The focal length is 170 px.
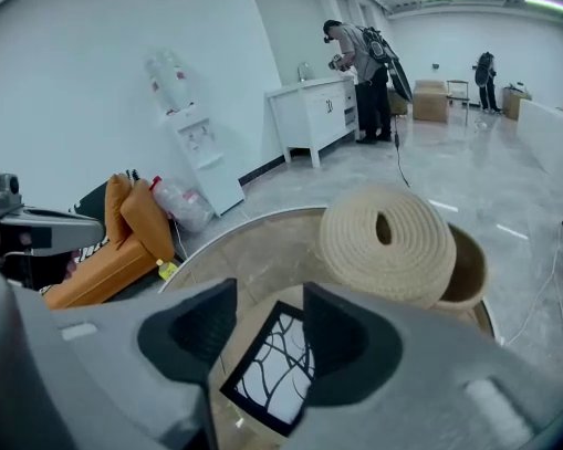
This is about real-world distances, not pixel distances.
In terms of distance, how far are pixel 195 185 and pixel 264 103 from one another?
108.9 cm

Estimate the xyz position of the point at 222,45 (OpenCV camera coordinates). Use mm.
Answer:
(-493, -1549, 906)

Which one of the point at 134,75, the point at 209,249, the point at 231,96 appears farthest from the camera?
the point at 231,96

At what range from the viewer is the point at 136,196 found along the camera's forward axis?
691 millimetres

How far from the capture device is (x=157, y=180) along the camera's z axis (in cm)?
103.3

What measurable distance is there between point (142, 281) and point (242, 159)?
4.536 ft

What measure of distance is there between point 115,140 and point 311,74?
7.185 feet

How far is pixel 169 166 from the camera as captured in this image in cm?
116.6

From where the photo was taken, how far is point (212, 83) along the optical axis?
1.043 metres

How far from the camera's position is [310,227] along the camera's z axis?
430 millimetres

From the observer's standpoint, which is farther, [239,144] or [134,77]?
[239,144]

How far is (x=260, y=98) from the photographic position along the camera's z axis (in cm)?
137.5

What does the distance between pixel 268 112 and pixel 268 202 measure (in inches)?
39.42

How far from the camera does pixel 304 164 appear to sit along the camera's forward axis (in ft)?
5.706

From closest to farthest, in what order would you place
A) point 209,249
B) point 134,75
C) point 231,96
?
point 209,249 < point 134,75 < point 231,96

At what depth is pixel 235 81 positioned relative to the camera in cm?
114.4

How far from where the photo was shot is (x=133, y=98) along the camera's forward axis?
74.4 centimetres

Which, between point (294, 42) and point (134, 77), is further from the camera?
point (294, 42)

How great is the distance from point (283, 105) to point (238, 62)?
1.992ft

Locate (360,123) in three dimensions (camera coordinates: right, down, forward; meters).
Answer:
(1.080, -1.313, 1.883)

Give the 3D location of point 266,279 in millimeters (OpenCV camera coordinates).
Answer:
(-44, 162, 496)

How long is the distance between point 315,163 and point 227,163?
2.879ft

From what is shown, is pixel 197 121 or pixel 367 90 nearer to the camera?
pixel 197 121
